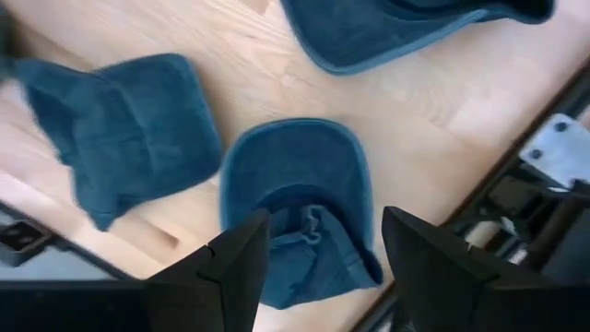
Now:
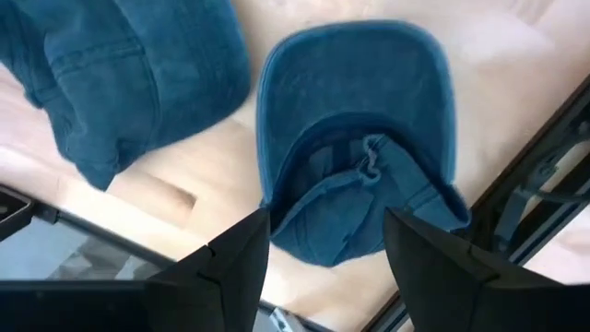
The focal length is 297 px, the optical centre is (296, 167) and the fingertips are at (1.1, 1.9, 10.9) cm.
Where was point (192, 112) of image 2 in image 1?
[177, 177]
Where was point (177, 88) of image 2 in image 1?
[166, 161]
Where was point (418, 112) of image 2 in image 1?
[348, 191]
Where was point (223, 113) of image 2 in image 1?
[201, 178]
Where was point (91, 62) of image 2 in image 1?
[104, 143]
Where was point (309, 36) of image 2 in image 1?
[267, 128]
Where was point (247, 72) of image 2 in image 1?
[218, 152]
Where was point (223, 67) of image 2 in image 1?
[201, 149]
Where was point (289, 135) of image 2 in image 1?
[248, 201]
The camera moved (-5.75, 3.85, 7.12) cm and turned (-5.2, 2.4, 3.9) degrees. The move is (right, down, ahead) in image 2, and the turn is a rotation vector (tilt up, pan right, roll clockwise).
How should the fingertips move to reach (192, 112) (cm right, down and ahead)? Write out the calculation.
In image 1: (177, 177)
Lens distortion: small
With the camera's turn undone = (177, 177) rotated by (5.2, -2.4, -3.9) degrees = (162, 159)
Shift in y = 159 − 112 = 47 px
Pixels from centre = 159 − 167 = -8 px
Depth = (focal length × move down − pixels from centre × move ahead) / shift = (297 × 3.85 − (-8) × 7.12) / 47 = (1143.45 − (-56.96)) / 47 = 1200.41 / 47 = 25.5 cm
Right of the camera = (x − centre x) × depth / focal length = (192 − 296) × 25.5 / 297 = -8.9 cm
Down from the camera = (y − centre y) × depth / focal length = (112 − 167) × 25.5 / 297 = -4.7 cm
Offset = (right, down, depth) − fingertips = (-8.9, -4.7, 25.5) − (1.1, 1.9, 10.9) = (-10.0, -6.6, 14.6) cm
Between the fingers? no
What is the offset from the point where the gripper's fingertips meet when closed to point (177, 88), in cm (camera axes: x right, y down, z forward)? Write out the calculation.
In image 1: (166, 161)
Lens distortion: small
With the camera's turn undone = (166, 161) rotated by (5.2, -2.4, -3.9) degrees = (149, 143)
Shift in y = 143 − 88 = 55 px
Pixels from centre = 143 − 167 = -24 px
Depth = (focal length × move down − pixels from centre × move ahead) / shift = (297 × 3.85 − (-24) × 7.12) / 55 = (1143.45 − (-170.88)) / 55 = 1314.33 / 55 = 23.9 cm
Right of the camera = (x − centre x) × depth / focal length = (177 − 296) × 23.9 / 297 = -9.6 cm
Down from the camera = (y − centre y) × depth / focal length = (88 − 167) × 23.9 / 297 = -6.4 cm
Offset = (right, down, depth) − fingertips = (-9.6, -6.4, 23.9) − (1.1, 1.9, 10.9) = (-10.7, -8.3, 13.0) cm
Between the fingers? no
